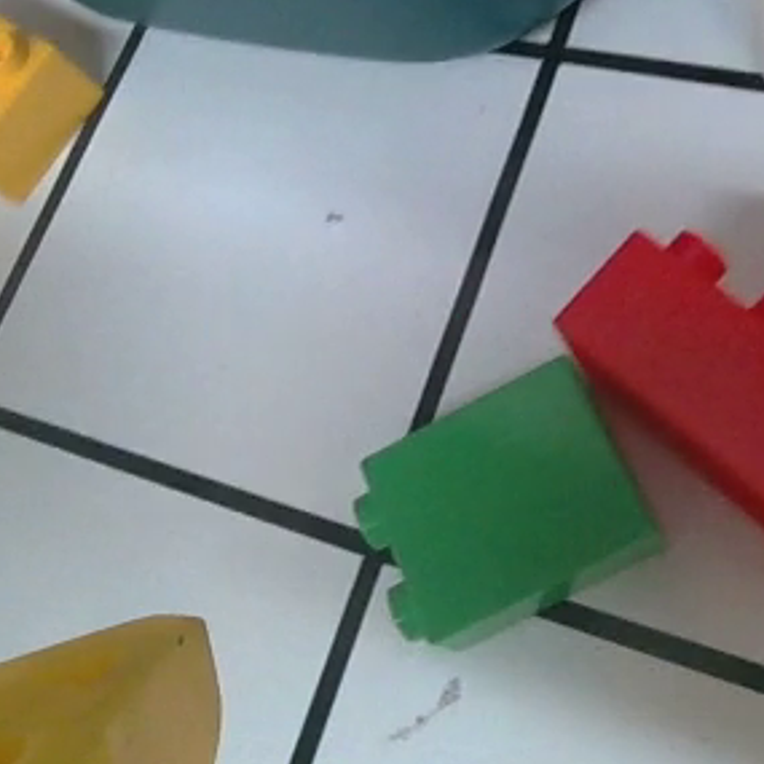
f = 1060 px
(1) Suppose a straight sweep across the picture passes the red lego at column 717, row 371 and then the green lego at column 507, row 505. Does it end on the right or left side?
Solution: left
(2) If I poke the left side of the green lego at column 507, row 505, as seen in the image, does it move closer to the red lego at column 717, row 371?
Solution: yes
